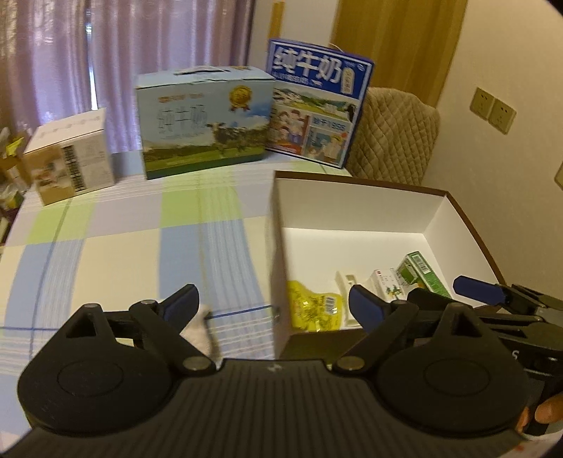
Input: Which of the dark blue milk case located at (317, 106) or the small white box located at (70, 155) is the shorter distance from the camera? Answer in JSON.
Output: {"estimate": "small white box"}
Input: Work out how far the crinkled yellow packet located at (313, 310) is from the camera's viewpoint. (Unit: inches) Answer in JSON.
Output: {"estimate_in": 13.3}
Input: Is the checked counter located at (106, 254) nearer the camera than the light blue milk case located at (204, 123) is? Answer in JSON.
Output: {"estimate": true}
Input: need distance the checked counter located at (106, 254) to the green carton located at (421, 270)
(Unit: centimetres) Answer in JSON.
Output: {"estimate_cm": 50.5}
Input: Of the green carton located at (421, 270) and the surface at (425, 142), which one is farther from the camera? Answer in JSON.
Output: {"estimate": "surface at (425, 142)"}
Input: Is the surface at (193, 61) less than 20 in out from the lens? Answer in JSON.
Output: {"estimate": false}
